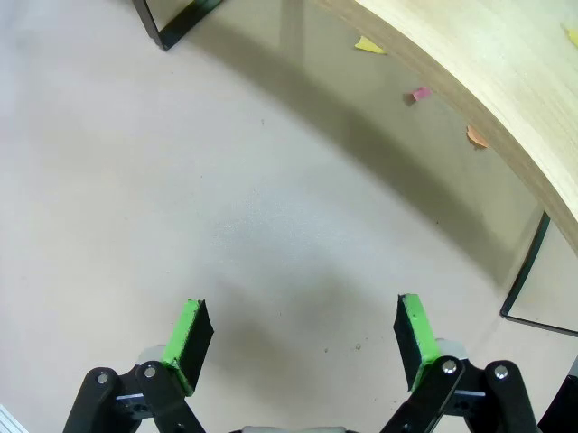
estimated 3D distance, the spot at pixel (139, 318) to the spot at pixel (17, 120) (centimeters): 22.5
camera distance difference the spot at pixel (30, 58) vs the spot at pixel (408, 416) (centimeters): 15.7
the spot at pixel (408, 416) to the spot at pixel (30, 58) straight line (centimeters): 40.1
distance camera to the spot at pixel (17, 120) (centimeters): 22.3
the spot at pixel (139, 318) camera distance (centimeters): 22.7
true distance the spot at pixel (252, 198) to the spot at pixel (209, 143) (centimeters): 5.5
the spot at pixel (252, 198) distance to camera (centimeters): 24.0
